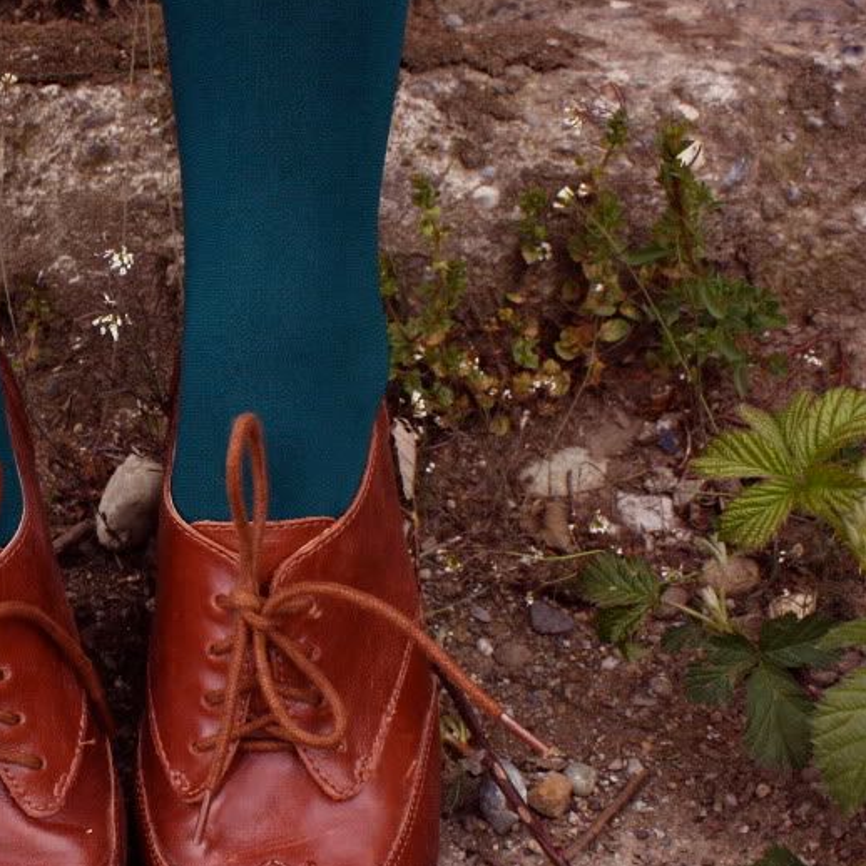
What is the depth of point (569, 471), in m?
0.720
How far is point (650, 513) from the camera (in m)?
0.707
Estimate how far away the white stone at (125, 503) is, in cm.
69.1
